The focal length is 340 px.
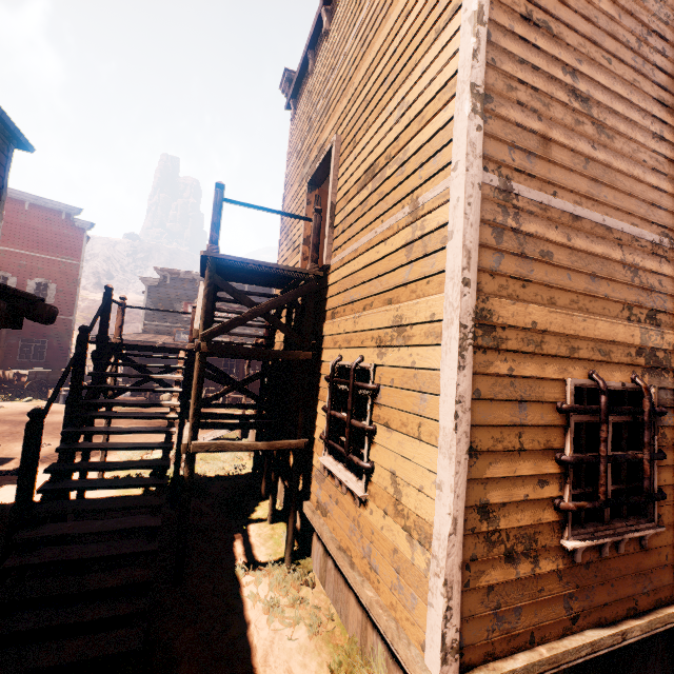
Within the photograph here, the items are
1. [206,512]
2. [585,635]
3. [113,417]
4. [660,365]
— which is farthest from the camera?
[206,512]

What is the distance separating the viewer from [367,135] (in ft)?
16.0

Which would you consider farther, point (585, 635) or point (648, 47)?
point (648, 47)

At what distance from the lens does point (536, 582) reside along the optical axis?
295 cm

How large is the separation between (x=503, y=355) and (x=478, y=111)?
211 cm

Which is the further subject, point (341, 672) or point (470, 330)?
point (341, 672)

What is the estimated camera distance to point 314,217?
5836 mm

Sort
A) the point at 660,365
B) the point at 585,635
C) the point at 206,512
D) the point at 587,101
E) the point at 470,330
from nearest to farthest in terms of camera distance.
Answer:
the point at 470,330, the point at 585,635, the point at 587,101, the point at 660,365, the point at 206,512

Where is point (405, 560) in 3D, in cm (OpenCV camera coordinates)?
(63, 203, 306)

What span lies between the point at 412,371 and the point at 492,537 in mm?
1515

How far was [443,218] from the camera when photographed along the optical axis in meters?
3.03

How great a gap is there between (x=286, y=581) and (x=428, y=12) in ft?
24.3

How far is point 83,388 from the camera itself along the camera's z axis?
584cm

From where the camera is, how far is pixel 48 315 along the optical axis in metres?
3.28

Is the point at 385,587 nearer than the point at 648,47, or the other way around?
the point at 385,587

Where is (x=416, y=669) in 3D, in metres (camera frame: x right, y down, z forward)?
(0.62, 2.59, 2.63)

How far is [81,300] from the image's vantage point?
192ft

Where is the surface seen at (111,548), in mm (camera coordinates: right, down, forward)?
(-2851, 2665, 4254)

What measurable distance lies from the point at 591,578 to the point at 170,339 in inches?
924

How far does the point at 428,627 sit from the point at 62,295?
29566 mm

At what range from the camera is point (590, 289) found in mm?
3371

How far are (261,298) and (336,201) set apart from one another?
20.0m

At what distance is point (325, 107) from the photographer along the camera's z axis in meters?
7.07
